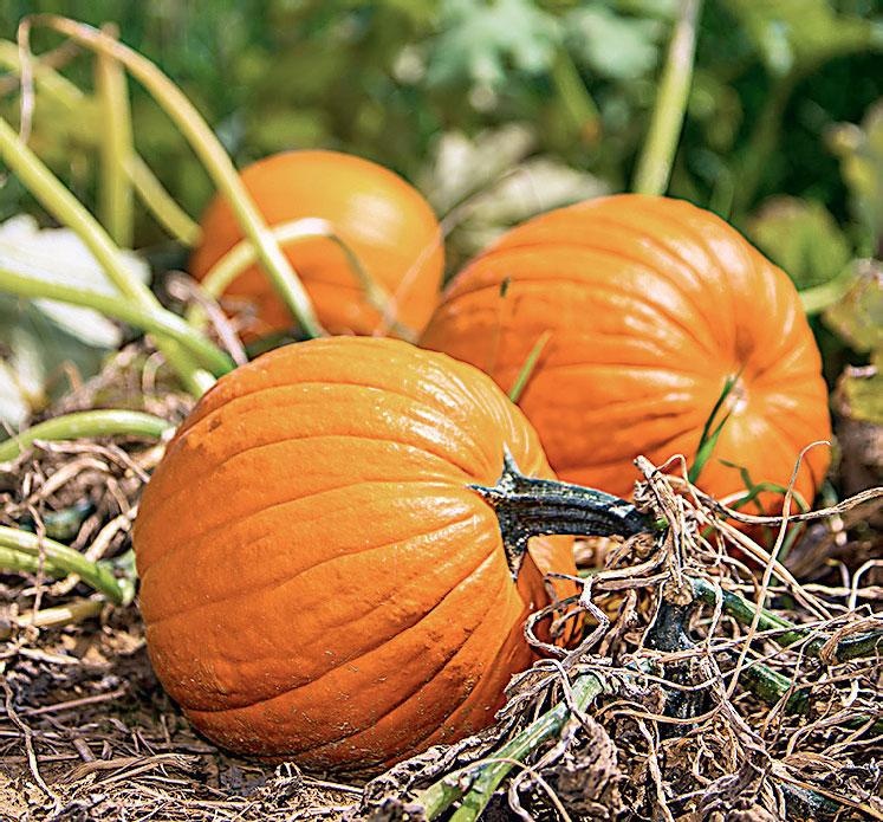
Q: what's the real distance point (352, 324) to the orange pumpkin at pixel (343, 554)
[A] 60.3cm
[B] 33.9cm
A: A
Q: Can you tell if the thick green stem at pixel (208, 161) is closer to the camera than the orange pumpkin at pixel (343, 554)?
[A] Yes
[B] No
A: B
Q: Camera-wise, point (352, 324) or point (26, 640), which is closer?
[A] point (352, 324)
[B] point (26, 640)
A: B
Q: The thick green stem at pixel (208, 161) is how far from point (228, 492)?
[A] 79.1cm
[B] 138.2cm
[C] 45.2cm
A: C
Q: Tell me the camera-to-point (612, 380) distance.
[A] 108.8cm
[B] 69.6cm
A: A
